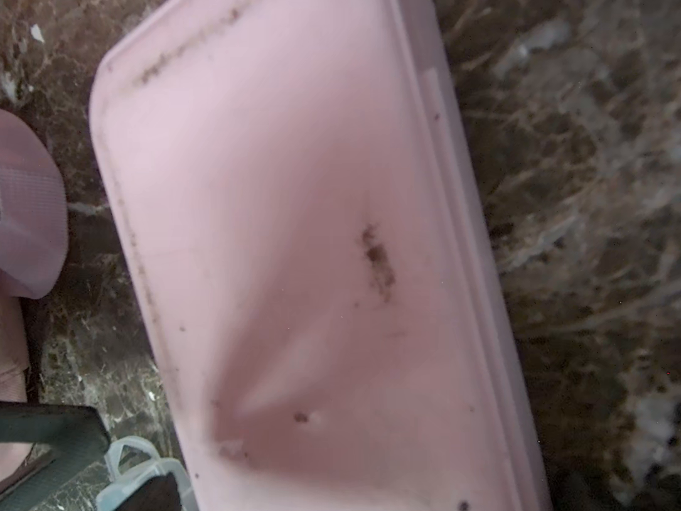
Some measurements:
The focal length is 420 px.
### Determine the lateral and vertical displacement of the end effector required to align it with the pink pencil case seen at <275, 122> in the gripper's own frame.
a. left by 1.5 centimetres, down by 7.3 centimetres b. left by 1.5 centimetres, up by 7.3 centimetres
b

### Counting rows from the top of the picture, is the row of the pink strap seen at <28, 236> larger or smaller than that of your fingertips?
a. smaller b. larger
a

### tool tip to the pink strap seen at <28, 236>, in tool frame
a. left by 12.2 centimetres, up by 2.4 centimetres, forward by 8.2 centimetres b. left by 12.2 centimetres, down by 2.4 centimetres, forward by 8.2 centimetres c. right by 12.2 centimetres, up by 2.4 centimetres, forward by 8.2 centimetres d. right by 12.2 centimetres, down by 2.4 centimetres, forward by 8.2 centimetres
a

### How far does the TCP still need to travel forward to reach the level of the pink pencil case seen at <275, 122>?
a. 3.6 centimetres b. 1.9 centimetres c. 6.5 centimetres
b

